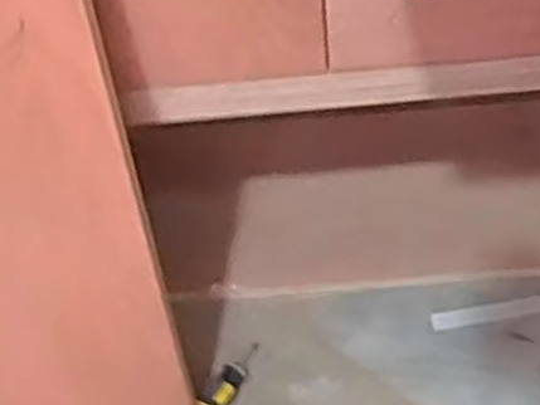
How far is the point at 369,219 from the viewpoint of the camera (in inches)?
39.36

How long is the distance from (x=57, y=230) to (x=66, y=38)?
0.182 metres

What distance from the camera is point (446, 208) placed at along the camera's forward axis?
0.989 meters

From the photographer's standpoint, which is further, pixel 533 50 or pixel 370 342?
pixel 370 342

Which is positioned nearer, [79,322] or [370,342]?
[79,322]

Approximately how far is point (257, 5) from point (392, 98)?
0.149m

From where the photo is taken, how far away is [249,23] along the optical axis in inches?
26.50

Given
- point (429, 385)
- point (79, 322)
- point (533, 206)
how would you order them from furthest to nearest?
point (533, 206) → point (429, 385) → point (79, 322)

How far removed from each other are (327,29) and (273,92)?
0.075 metres

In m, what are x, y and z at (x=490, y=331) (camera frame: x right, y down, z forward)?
(0.242, 0.142, 0.919)

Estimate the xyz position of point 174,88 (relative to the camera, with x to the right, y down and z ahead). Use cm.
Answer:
(-7.9, -9.4, 70.8)

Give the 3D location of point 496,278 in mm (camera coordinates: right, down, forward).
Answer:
(258, 87, 954)

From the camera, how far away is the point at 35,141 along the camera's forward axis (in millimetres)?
657

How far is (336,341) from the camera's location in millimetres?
933

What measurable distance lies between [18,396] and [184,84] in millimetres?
371

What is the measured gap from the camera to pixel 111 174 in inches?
26.44

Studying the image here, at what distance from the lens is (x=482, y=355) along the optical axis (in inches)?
35.36

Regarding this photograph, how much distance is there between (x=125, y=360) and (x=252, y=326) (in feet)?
0.603

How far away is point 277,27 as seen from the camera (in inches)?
26.65

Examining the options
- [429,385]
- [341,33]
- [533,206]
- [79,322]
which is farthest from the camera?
[533,206]

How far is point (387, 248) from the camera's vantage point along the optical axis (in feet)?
3.224

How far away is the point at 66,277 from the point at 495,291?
1.570ft
